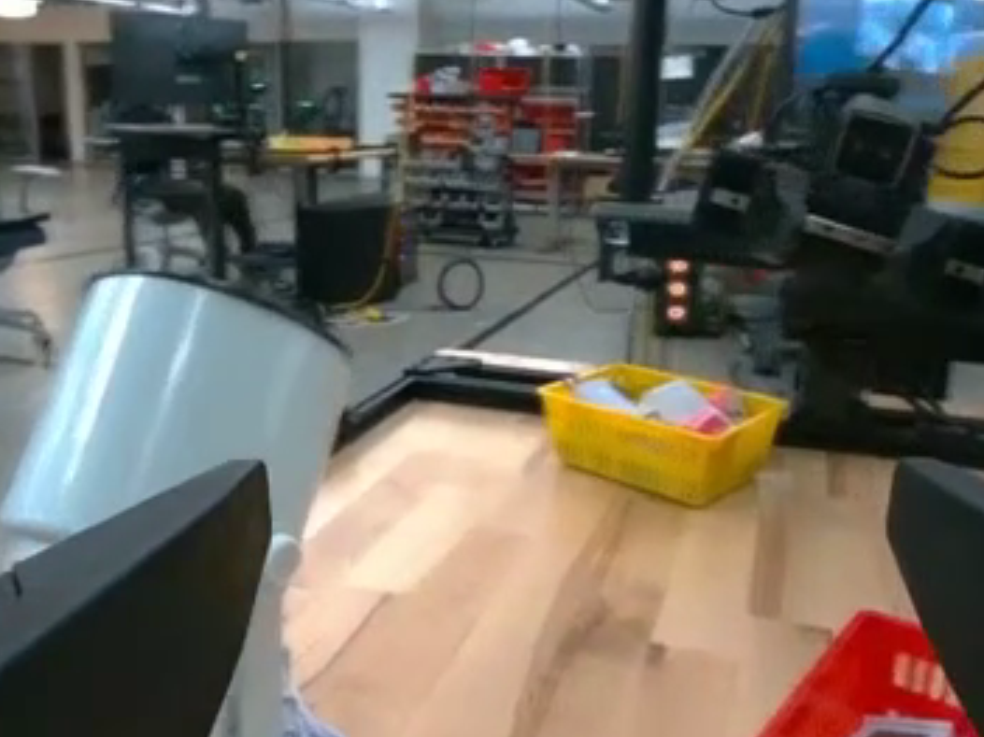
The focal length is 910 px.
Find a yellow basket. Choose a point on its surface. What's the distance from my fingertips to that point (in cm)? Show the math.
Where the fingertips would meet: pixel (588, 491), depth ≈ 11.0 cm
Yellow basket: pixel (679, 463), depth ≈ 61.3 cm
Ahead = object depth − fingertip depth = 61.3 − 11.0 = 50.3 cm
Right of the fingertips ≈ 10.8 cm
Down from the fingertips ≈ 6.9 cm
Distance = √(ahead² + right² + down²) = √(50.3² + 10.8² + 6.9²) = 51.9 cm
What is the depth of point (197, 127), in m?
4.551
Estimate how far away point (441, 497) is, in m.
0.625
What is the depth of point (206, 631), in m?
0.089
